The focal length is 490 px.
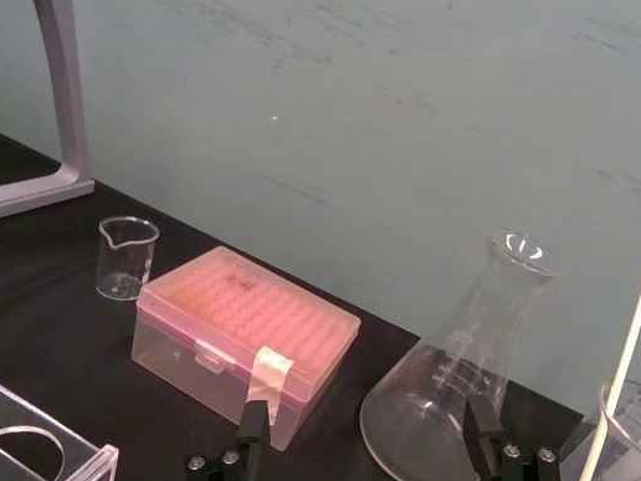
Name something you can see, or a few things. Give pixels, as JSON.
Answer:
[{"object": "conical flask", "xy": [459, 398]}]

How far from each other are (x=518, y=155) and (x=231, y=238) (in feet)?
1.429

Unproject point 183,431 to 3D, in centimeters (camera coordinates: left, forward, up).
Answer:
(7.6, 27.0, -10.6)

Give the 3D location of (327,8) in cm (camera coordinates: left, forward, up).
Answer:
(-0.9, 61.1, 29.0)

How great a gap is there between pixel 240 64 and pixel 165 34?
124 millimetres

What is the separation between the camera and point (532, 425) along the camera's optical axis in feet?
1.188

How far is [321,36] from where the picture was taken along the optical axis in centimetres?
62.4

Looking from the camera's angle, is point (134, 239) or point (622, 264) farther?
point (622, 264)

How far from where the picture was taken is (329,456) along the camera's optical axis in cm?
28.6

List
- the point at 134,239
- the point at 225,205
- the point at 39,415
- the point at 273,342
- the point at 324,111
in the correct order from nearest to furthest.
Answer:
the point at 39,415
the point at 273,342
the point at 134,239
the point at 324,111
the point at 225,205

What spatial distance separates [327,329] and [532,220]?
40.2cm

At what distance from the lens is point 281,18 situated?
2.083ft

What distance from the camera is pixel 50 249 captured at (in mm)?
377

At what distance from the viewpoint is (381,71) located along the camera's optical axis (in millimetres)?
611

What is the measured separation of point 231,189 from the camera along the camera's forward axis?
745 mm

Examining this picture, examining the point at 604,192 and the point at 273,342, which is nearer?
the point at 273,342

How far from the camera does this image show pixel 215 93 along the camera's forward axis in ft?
2.303

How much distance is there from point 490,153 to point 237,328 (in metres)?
0.433
